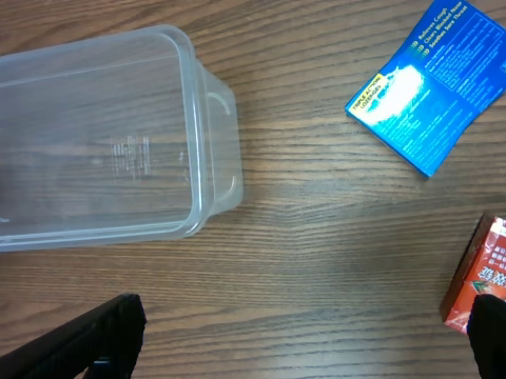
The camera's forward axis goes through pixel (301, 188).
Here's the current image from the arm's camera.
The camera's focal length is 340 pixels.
Query: so where's the blue packet relative to the camera? x, y, z please, in centimetres, axes x forward, y left, z up.
Result: 23.8, -11.1, 8.9
